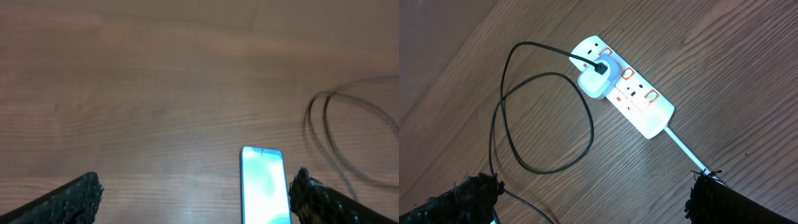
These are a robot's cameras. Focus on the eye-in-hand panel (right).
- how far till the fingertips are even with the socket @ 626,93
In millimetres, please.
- 236 millimetres ahead.
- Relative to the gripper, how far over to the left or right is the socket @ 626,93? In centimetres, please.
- Should be 5 centimetres to the right.
